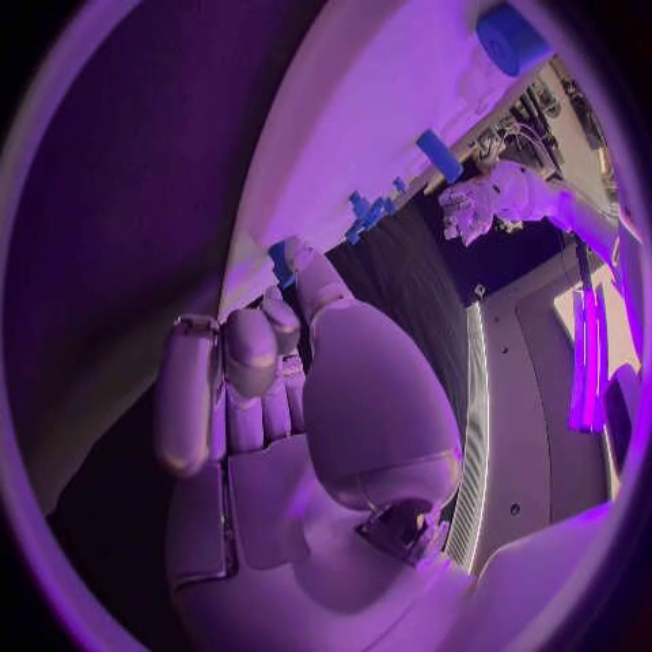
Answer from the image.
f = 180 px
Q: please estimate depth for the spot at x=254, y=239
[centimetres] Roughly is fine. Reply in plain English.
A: The estimated depth of the spot at x=254, y=239 from the camera is 8 centimetres.
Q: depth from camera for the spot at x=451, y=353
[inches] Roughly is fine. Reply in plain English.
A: Seen from the camera, the spot at x=451, y=353 lies at a depth of 53 inches.
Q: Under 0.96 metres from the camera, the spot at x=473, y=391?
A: no
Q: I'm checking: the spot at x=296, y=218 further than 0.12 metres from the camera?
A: no
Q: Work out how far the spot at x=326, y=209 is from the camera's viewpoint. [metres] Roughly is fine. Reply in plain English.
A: The camera is separated from the spot at x=326, y=209 by 0.11 metres.
